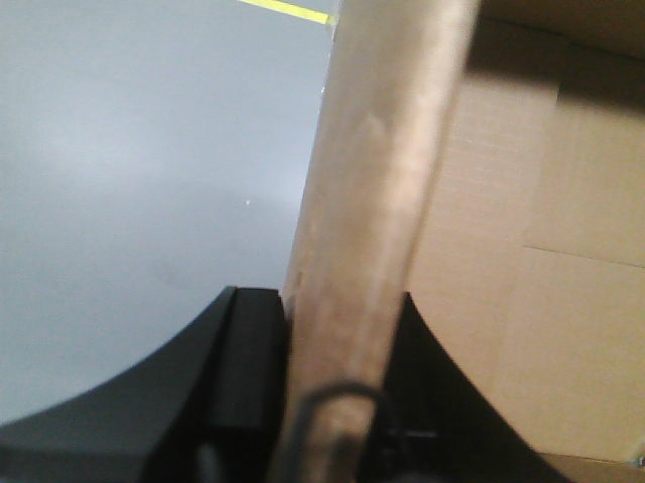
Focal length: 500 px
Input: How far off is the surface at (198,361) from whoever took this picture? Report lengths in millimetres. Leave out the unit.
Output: 78
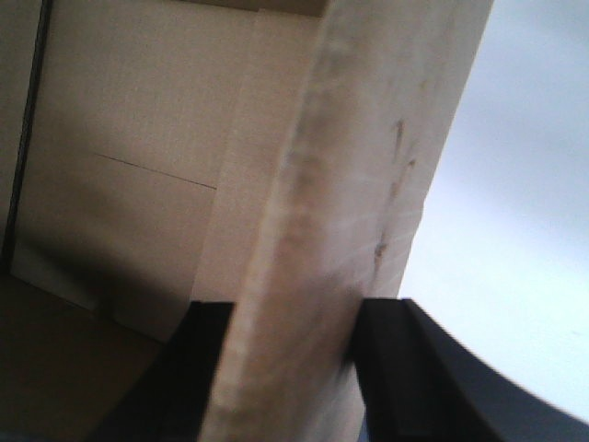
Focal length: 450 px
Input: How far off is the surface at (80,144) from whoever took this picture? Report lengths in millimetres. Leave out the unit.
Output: 379
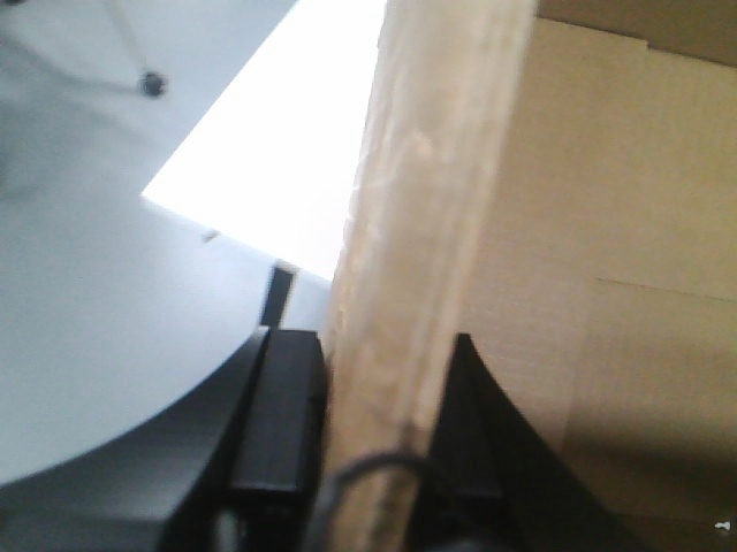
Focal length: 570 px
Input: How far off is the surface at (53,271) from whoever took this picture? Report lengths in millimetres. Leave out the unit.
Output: 1135
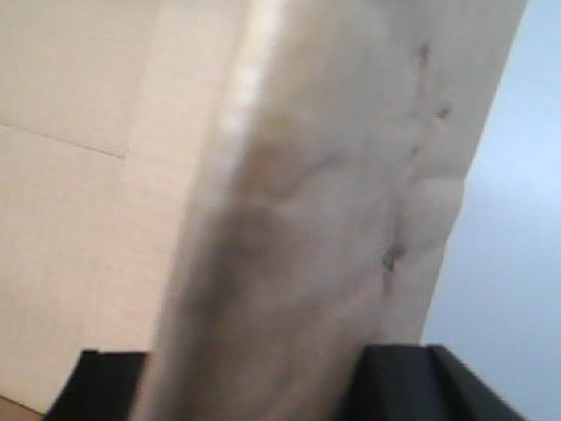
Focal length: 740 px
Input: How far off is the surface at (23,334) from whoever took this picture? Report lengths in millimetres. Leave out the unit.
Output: 347
